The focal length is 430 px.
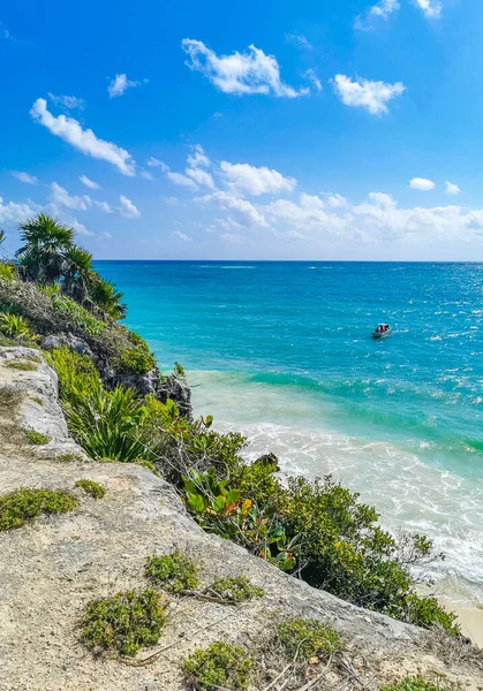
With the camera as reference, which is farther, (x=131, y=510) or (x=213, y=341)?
(x=213, y=341)

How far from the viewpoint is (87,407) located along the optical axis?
1086cm

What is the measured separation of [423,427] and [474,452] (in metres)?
2.78

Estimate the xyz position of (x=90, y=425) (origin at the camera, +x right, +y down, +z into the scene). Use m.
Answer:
(-3.54, 1.88, 10.06)

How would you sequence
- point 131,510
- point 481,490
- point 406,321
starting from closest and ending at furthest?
1. point 131,510
2. point 481,490
3. point 406,321

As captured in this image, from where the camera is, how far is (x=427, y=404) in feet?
80.3

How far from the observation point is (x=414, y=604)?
715cm

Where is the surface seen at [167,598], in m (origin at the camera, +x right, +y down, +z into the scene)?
(-0.85, 2.91, 4.94)

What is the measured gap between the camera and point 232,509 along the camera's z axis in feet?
24.9

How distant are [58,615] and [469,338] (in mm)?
47519

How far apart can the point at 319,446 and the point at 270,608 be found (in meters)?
14.8

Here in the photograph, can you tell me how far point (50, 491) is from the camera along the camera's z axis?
6609mm

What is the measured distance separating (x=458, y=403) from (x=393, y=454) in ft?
27.0

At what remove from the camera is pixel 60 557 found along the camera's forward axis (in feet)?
17.8

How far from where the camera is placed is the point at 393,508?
14883 mm

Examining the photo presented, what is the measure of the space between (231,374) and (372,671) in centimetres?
2592

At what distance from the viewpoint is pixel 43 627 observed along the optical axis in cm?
444

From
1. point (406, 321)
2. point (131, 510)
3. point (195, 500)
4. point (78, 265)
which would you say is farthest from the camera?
point (406, 321)

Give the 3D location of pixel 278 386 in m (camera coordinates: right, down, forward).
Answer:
(2.38, 2.64, 27.67)

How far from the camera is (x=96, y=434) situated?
9562 mm

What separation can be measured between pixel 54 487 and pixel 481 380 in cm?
2889

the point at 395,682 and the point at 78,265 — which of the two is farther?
the point at 78,265

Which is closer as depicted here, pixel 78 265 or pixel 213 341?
pixel 78 265
